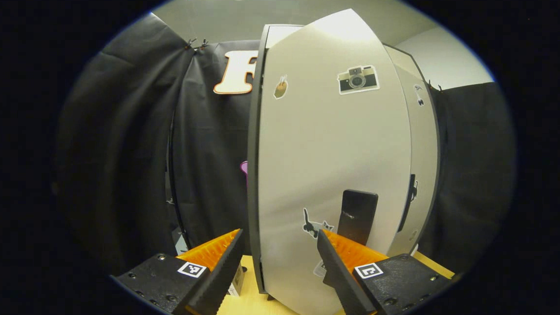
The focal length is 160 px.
From the lens, the spot at pixel x=152, y=200 is about 47 cm away.
The spot at pixel x=269, y=170 has a depth from the camera of 26 cm.
distance from the spot at pixel x=152, y=200 to the spot at pixel x=269, y=170 is roughly 58 cm
